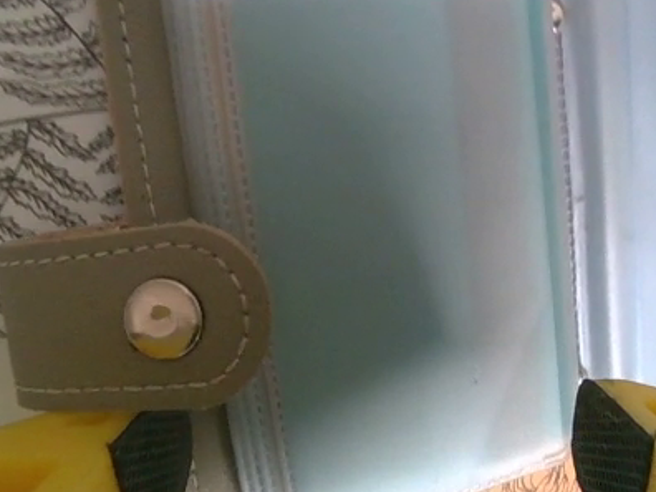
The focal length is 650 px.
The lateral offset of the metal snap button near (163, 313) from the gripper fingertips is 1in to the left.
